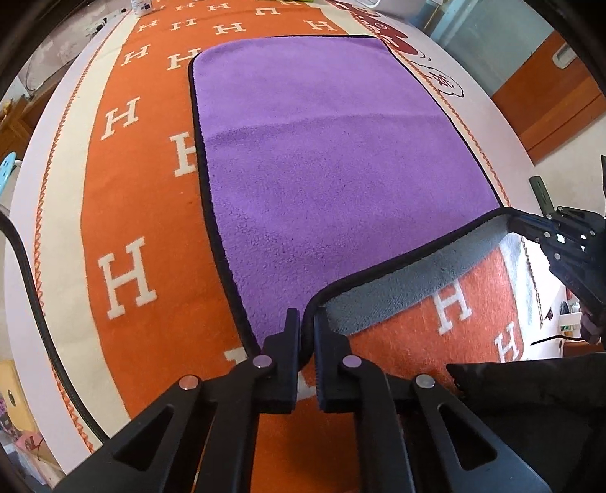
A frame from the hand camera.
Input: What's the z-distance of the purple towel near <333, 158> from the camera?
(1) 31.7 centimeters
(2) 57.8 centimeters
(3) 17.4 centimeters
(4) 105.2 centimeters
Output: 3
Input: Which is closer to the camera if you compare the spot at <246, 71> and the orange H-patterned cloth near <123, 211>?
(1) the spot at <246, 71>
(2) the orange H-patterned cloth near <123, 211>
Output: 2
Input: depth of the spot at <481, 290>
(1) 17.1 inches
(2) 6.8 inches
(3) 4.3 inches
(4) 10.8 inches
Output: 2
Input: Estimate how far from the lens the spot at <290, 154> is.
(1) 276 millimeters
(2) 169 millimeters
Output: 2
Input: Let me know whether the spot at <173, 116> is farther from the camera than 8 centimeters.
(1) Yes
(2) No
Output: 1
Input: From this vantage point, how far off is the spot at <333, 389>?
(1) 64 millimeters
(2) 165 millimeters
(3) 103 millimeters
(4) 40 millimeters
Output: 1
